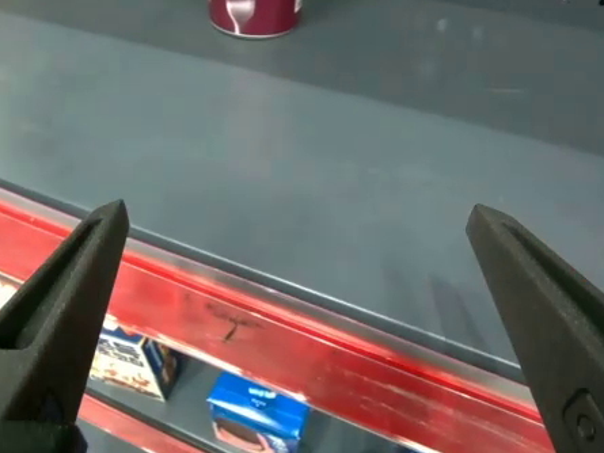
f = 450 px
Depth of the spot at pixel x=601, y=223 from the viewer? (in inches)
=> The depth is 8.5 inches.
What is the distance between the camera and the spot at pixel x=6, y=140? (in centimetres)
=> Depth: 21.9 centimetres.
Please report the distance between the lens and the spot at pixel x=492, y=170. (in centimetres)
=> The depth is 23.3 centimetres.
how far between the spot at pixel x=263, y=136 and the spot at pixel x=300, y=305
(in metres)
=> approx 0.102 metres
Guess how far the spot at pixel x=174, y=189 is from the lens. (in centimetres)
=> Approximately 20.6 centimetres.
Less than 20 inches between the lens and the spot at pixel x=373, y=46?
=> Yes.
